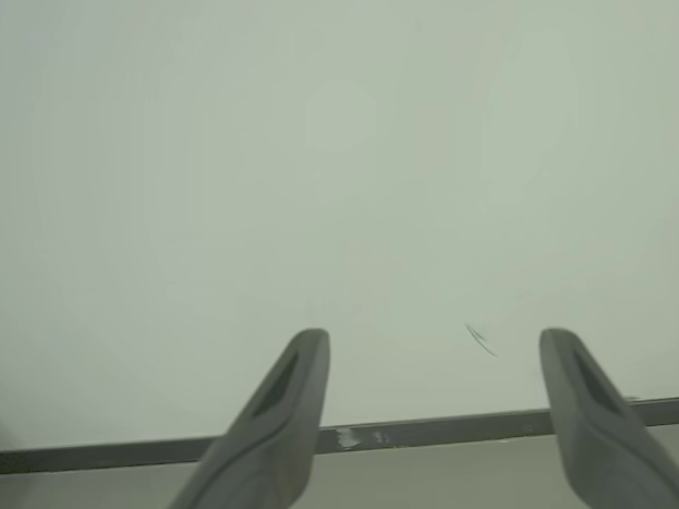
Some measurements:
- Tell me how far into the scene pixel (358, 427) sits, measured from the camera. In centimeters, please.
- Looks like 72.7 cm.
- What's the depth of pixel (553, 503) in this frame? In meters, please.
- Maybe 0.569 m.
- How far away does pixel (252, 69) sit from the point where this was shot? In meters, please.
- 0.503 m, roughly.
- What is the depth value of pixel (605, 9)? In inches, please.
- Looks like 16.3 in.
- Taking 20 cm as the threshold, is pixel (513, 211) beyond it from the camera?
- yep
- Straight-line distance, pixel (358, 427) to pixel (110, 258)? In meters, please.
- Approximately 0.366 m.
